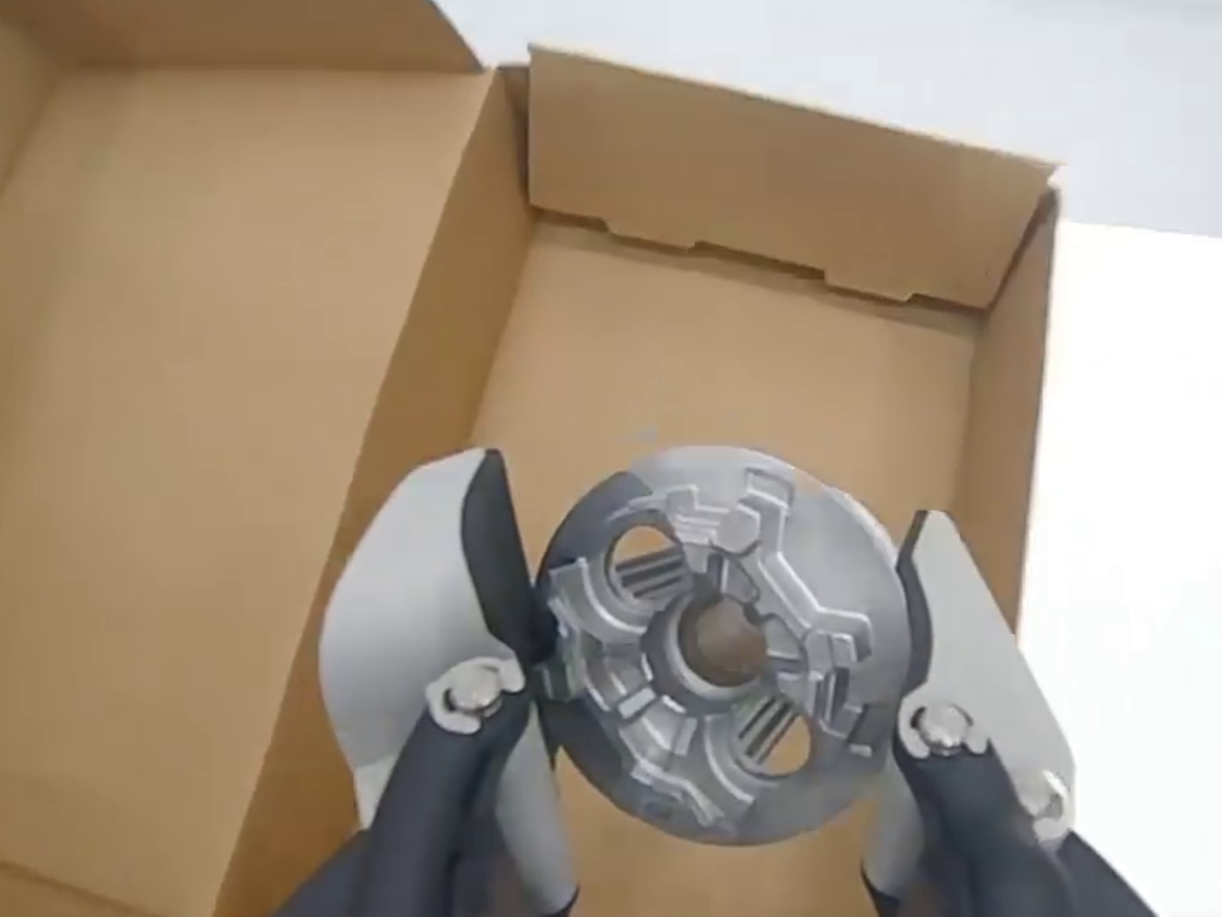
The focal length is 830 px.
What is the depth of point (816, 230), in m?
0.34
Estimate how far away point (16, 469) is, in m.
0.29
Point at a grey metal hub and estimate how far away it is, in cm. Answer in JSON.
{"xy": [726, 678], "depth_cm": 11.5}
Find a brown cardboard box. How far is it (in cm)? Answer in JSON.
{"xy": [128, 261], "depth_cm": 30.9}
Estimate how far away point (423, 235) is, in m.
0.29
